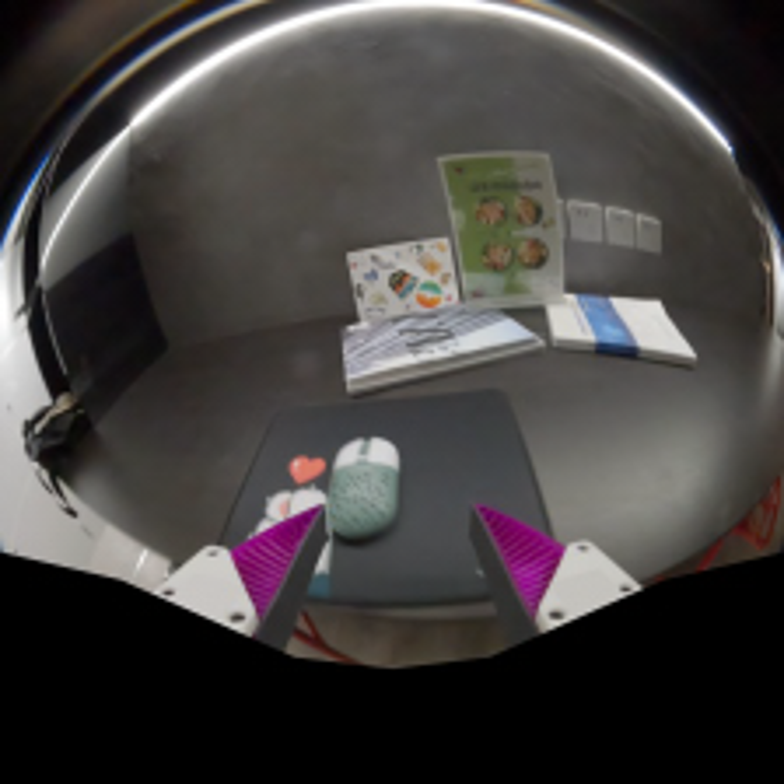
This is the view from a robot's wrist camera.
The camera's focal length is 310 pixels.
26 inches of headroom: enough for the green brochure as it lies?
yes
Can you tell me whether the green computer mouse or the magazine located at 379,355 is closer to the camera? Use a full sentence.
Comparing the green computer mouse and the magazine located at 379,355, the smaller distance from the camera belongs to the green computer mouse.
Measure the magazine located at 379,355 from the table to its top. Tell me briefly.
The magazine located at 379,355 stands 1 inch high.
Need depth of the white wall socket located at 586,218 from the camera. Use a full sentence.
The depth of the white wall socket located at 586,218 is 19 inches.
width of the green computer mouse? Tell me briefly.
Measured across, the green computer mouse comes to 2 inches.
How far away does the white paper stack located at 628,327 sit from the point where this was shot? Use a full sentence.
Measured from the camera, the white paper stack located at 628,327 is 16 inches away.
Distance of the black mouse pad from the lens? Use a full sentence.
Seen from the camera, the black mouse pad lies at a depth of 12 inches.
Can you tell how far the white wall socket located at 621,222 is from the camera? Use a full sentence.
The white wall socket located at 621,222 is at a depth of 18 inches.
